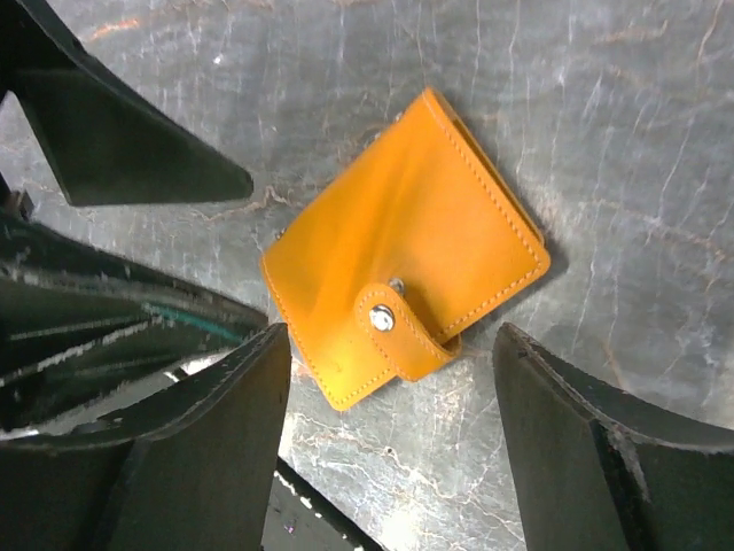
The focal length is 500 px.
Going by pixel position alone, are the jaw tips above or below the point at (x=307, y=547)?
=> Above
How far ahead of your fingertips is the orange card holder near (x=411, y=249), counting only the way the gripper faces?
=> Around 1.5 inches
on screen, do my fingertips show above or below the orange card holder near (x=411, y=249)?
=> Below
